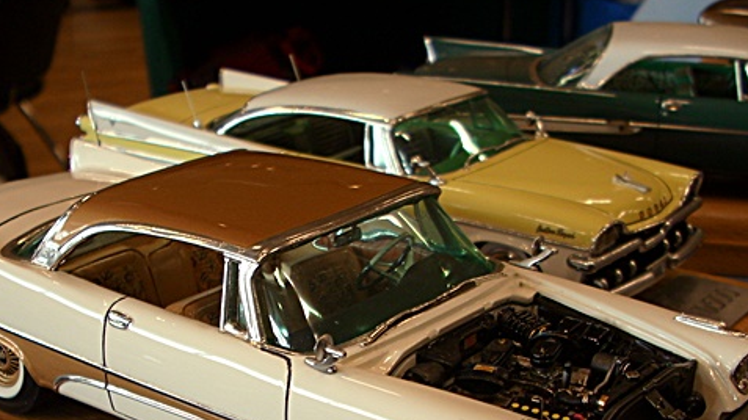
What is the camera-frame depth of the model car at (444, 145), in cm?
42.1
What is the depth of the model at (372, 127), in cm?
42.1
